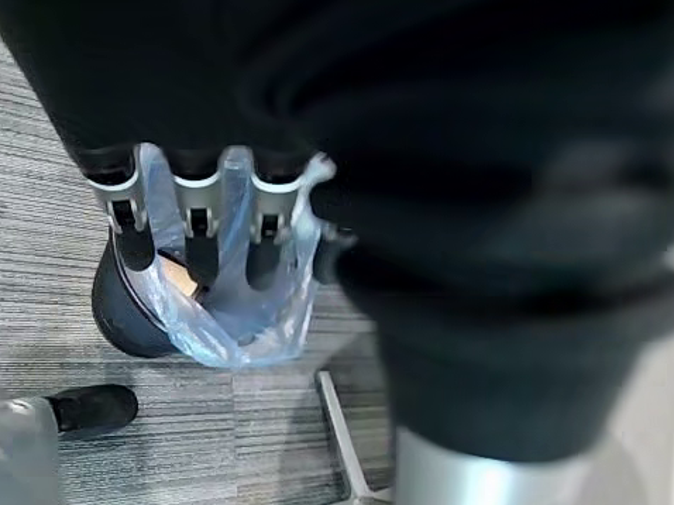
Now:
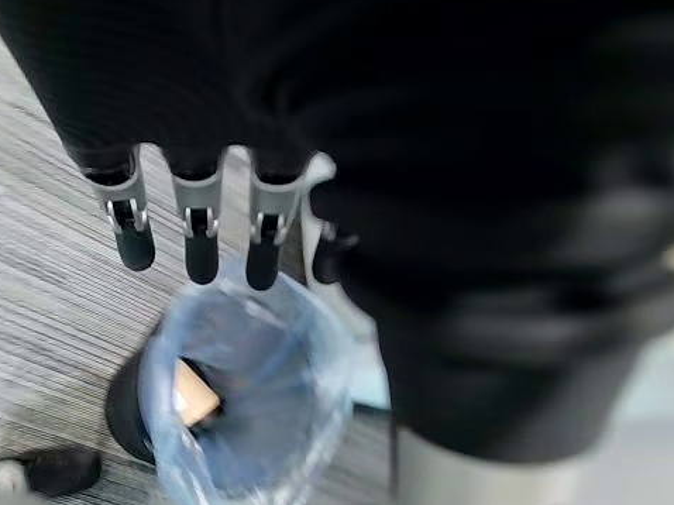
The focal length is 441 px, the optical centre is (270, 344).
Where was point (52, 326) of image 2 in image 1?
[13, 260]
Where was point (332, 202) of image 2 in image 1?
on the gripper
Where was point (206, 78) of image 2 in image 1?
on the gripper
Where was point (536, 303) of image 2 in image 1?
on the gripper
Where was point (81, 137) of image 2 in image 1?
on the gripper
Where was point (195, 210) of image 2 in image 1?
on the gripper
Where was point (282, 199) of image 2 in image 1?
on the gripper
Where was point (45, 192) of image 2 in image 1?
out of view
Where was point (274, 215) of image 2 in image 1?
on the gripper
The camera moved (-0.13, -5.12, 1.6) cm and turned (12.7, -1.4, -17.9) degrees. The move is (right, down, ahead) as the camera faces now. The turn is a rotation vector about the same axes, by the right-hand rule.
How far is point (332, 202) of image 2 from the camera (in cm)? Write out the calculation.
In image 1: it moves with the camera, so can't triangulate
Estimated depth ≈ 6.4 cm
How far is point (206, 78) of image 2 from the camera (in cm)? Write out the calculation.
In image 1: it moves with the camera, so can't triangulate
Estimated depth ≈ 6.5 cm
